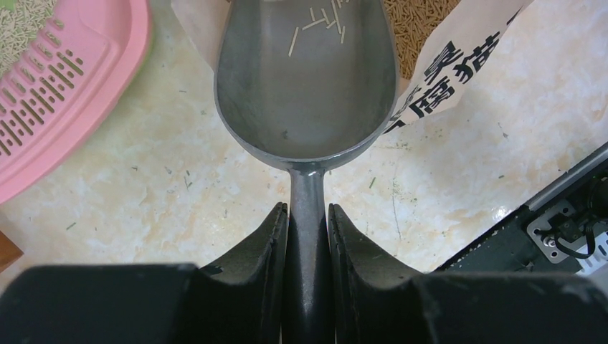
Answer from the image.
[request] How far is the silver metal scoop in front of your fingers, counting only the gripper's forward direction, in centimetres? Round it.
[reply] 4
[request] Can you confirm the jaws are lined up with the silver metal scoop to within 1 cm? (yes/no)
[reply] No
